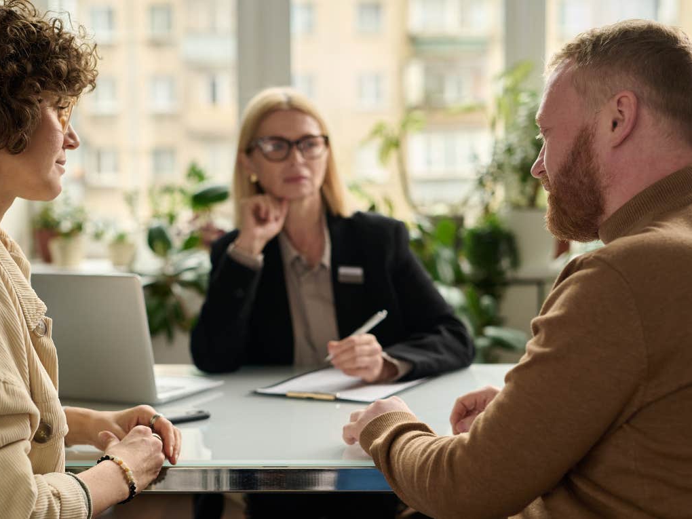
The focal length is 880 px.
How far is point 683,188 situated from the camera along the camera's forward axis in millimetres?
1171

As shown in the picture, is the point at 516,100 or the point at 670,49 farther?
the point at 516,100

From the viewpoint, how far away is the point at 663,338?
3.38 feet

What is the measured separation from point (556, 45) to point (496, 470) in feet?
9.94

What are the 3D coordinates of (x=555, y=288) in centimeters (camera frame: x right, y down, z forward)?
(27, 4, 114)

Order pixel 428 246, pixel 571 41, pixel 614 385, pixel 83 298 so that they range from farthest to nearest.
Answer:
1. pixel 428 246
2. pixel 83 298
3. pixel 571 41
4. pixel 614 385

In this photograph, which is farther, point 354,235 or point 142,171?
point 142,171

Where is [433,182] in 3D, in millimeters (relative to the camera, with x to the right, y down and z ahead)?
(389, -340, 3906)

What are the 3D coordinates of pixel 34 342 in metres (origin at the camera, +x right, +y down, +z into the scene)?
(-0.43, 0.11, 1.19)

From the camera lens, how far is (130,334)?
1742 mm

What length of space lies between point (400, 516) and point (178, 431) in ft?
2.33

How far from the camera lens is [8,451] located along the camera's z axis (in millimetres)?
1026

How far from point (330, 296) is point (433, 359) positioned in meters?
0.51

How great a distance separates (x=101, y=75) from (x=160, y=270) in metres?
0.95

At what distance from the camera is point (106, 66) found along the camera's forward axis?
3.84 m

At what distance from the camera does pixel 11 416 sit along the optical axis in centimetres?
105

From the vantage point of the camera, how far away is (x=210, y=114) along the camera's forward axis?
382cm

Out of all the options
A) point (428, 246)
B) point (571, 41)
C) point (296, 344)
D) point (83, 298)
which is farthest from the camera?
point (428, 246)

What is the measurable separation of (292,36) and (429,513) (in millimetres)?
2874

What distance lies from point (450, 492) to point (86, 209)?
3017mm

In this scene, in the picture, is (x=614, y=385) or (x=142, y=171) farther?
(x=142, y=171)

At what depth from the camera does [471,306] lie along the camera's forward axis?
356 centimetres

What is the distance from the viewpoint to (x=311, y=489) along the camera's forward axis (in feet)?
4.57
